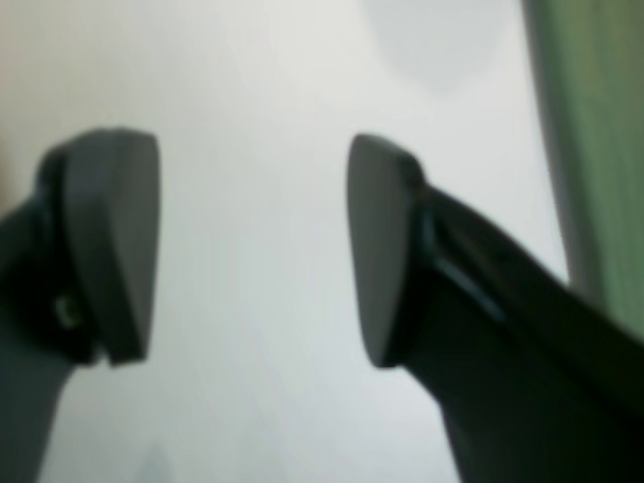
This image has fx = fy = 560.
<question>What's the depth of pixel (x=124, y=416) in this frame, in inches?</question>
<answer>About 8 in.</answer>
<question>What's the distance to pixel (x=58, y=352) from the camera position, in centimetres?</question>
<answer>About 9 cm.</answer>
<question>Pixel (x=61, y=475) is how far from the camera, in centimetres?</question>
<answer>About 20 cm.</answer>
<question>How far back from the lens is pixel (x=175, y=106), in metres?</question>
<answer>About 0.23 m.</answer>
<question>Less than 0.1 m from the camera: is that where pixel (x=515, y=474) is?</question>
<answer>Yes.</answer>
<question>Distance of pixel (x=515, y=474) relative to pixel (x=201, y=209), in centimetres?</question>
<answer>About 18 cm.</answer>
